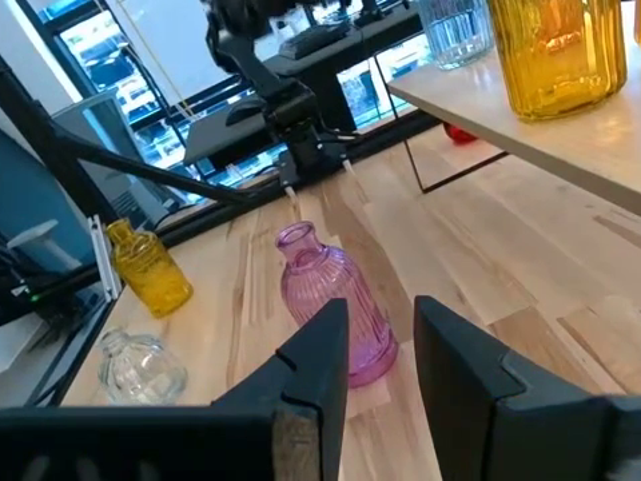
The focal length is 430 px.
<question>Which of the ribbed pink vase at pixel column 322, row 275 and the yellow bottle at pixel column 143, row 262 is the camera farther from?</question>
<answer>The yellow bottle.</answer>
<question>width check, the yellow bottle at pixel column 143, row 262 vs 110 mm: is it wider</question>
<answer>No.</answer>
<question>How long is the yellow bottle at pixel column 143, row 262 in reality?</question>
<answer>133 mm.</answer>
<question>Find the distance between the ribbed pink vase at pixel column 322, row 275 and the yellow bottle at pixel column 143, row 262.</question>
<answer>338 mm.</answer>
